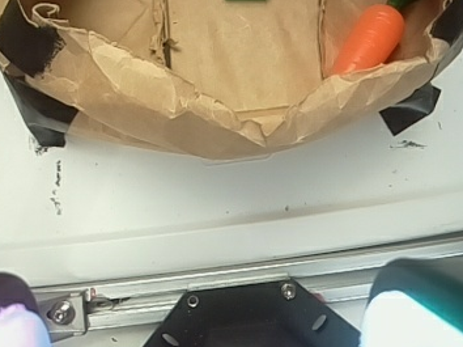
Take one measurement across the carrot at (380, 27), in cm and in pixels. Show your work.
Physical size ≈ 3.0 cm
Edge pixels: (361, 15), (401, 40)
Apparent size = √((401 − 361)² + (40 − 15)²) = 47 px
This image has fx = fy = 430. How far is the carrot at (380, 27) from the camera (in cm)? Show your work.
Distance from the camera = focal length × physical size ÷ apparent size = 430 × 3.0 ÷ 47 = 27.4 cm
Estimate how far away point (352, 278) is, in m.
0.288
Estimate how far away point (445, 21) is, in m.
0.179
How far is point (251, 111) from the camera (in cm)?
29.0
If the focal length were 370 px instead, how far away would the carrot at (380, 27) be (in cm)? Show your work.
Distance from the camera = focal length × physical size ÷ apparent size = 370 × 3.0 ÷ 47 = 23.6 cm
